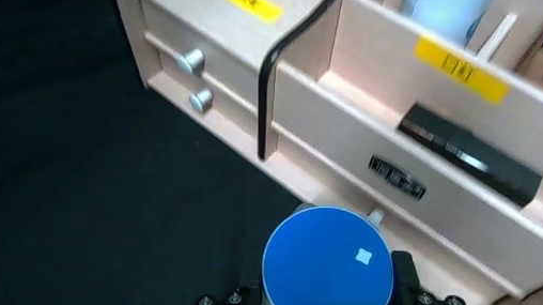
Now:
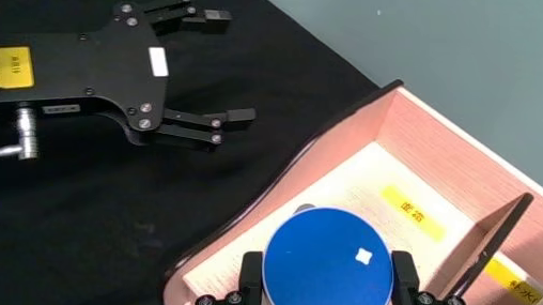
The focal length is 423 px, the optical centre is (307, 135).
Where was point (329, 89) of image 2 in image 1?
out of view
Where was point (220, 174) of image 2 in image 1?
out of view
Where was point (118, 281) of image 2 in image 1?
[88, 53]
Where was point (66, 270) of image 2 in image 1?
[39, 49]
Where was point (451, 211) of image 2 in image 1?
out of view
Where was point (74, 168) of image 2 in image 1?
out of view
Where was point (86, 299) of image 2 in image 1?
[61, 66]
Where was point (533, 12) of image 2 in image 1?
out of view
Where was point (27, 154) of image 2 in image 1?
out of view
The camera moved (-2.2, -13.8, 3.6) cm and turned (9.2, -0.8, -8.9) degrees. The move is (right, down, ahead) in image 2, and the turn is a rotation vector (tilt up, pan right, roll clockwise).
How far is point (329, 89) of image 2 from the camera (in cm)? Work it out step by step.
In image 1: out of view, so can't triangulate
Depth ≈ 49.6 cm
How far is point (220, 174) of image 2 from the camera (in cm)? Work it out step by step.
In image 1: out of view, so can't triangulate
Depth ≈ 37.7 cm
